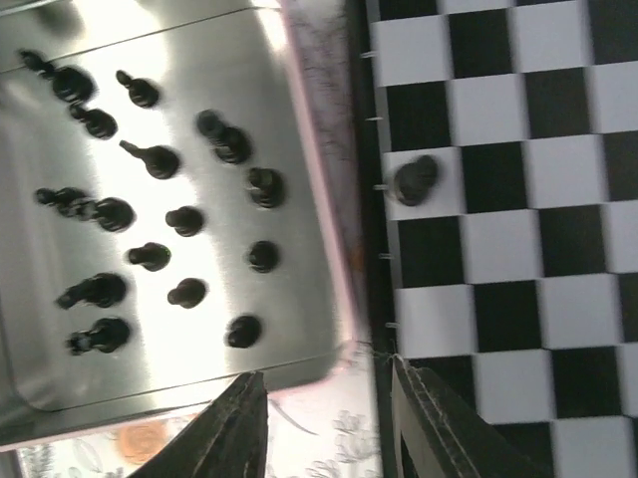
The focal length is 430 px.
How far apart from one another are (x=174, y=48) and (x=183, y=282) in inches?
4.80

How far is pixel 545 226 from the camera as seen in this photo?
0.621 ft

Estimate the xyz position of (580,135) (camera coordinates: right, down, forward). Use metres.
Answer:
(0.119, -0.047, 0.190)

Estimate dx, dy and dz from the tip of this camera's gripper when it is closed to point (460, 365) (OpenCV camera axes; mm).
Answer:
(59, 22, 95)

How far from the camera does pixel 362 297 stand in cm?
20.9

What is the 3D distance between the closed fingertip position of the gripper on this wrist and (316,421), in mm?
129

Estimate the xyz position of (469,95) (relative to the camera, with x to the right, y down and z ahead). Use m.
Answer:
(0.069, -0.067, 0.196)

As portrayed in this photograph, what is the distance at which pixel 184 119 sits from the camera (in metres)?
0.22

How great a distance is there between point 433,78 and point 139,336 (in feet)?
0.63

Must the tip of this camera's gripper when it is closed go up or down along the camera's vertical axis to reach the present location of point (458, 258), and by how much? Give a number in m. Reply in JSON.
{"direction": "up", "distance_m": 0.026}

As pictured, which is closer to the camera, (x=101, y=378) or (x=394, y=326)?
(x=394, y=326)

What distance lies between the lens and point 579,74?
0.19 metres

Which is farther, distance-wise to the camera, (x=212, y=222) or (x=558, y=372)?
(x=212, y=222)

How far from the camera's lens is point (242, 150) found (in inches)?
8.32

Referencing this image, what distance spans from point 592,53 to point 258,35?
0.16m

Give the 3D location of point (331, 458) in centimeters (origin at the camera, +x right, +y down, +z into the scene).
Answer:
(0.6, 10.9, 20.9)

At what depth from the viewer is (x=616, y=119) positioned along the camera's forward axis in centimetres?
18.9

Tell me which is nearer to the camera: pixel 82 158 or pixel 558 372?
pixel 558 372

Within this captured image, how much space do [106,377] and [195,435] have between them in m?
0.18

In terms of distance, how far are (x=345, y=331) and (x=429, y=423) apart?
0.13 metres

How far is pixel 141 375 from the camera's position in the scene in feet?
0.72

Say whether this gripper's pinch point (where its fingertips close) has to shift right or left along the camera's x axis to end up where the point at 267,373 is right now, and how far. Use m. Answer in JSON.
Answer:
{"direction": "left", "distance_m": 0.030}

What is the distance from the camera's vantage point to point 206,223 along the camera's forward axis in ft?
0.72

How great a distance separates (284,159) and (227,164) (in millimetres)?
28

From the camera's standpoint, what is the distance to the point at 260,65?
0.22m
